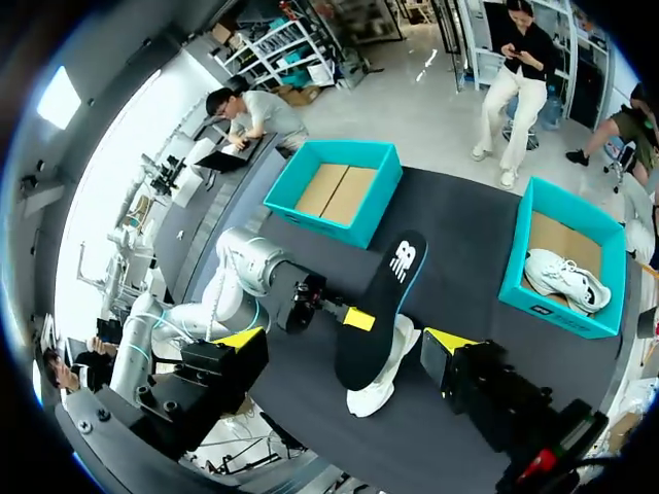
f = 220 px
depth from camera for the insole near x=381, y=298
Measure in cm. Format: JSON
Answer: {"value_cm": 30}
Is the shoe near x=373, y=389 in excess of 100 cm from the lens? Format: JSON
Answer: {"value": false}
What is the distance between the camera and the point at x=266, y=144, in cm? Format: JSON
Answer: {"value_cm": 120}
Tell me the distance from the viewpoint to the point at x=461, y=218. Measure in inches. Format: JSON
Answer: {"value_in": 22}
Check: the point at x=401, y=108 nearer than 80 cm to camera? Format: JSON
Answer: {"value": false}
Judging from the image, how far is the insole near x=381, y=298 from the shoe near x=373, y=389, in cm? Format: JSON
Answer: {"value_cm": 26}
